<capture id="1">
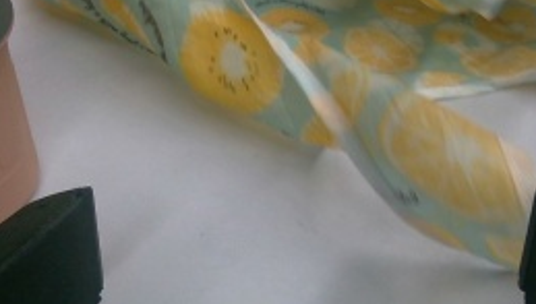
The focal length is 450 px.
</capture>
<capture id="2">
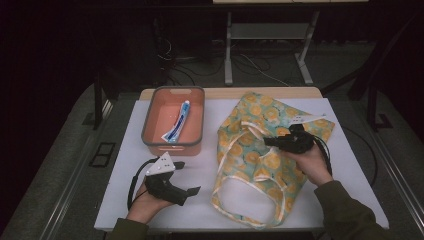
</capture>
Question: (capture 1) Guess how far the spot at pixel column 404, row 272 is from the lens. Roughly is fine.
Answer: Roughly 186 millimetres.

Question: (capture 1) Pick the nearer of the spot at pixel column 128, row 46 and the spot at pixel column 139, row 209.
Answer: The spot at pixel column 139, row 209 is nearer.

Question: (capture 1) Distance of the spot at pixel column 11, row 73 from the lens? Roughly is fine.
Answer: 154 millimetres, roughly.

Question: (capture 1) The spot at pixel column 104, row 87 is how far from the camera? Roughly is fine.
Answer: Approximately 243 millimetres.

